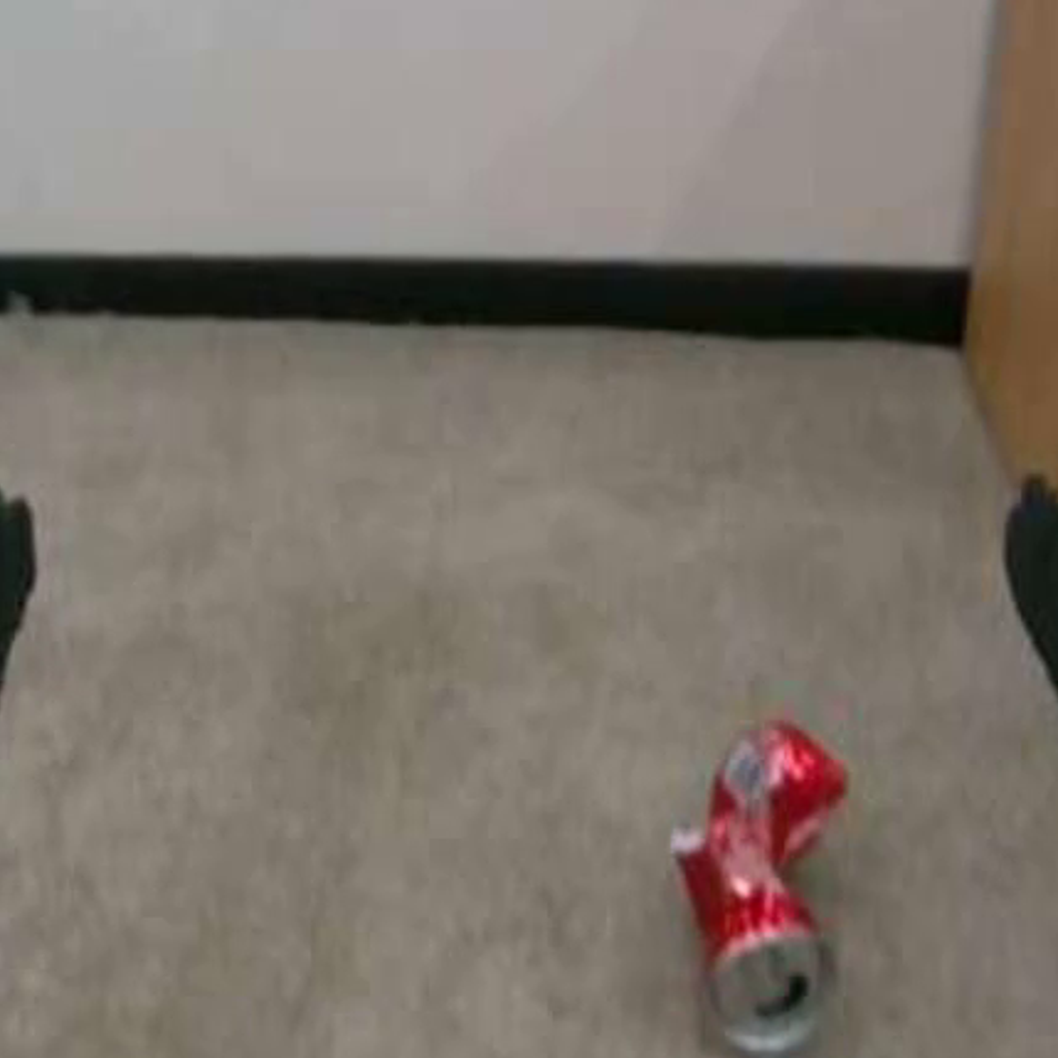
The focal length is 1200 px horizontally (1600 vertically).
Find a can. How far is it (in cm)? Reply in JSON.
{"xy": [763, 945], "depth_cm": 46.6}
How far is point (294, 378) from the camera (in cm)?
107.4
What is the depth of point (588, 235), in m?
1.10
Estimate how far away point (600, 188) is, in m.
1.08
